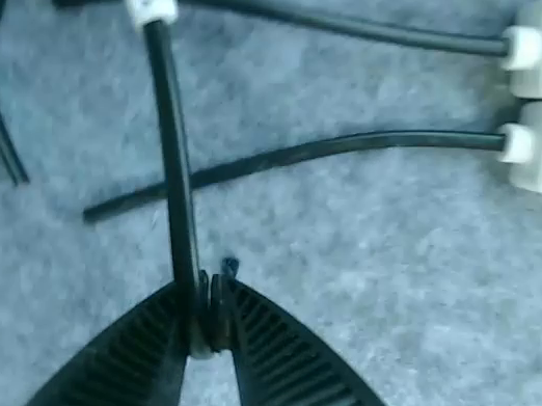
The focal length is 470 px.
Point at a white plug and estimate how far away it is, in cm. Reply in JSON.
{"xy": [536, 144], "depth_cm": 14.1}
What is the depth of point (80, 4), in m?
0.13
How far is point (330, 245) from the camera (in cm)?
15.1
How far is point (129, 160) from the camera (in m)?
0.14
